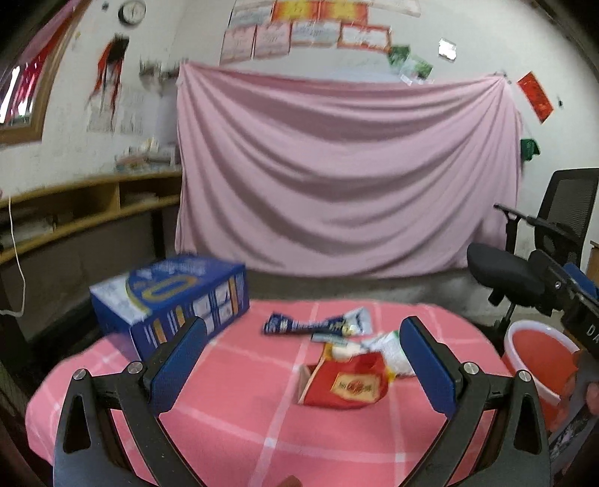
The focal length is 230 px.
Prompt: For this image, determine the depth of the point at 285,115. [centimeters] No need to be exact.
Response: about 92cm

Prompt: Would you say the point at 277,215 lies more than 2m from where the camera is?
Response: no

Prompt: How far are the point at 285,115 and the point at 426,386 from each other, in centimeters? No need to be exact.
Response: about 110cm

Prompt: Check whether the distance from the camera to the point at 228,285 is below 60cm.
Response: yes

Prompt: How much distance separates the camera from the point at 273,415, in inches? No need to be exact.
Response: about 6in

